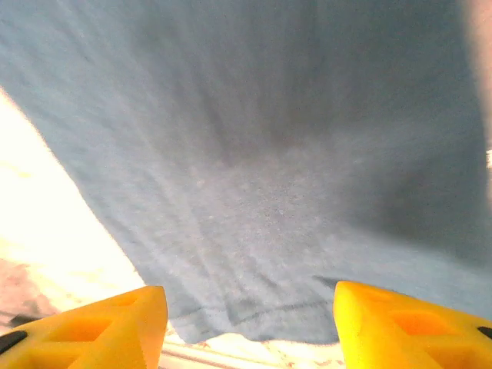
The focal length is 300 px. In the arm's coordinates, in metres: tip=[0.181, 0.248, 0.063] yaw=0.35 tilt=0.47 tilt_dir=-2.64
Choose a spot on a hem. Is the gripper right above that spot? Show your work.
Hem: pixel (254, 315)
Spot straight below the gripper: (301, 211)
Error right in the picture ≈ -0.024 m
Error up in the picture ≈ -0.086 m
Picture right, in the arm's axes = (cos(yaw), sin(yaw)) = (cos(0.35), sin(0.35)) = (0.939, 0.343)
Picture up, in the arm's axes = (-sin(yaw), cos(yaw)) = (-0.343, 0.939)
Move = error right × picture right + error up × picture up = -0.024 × (0.939, 0.343) + (-0.086) × (-0.343, 0.939) = (0.007, -0.089) m
Goal = tip + move = (0.181, 0.248) + (0.007, -0.089) = (0.188, 0.159) m
Distance to move = √(0.007² + (-0.089)²) = 0.089 m
Lined up (within 0.02 m)? 0.089 ≥ 0.02, so no
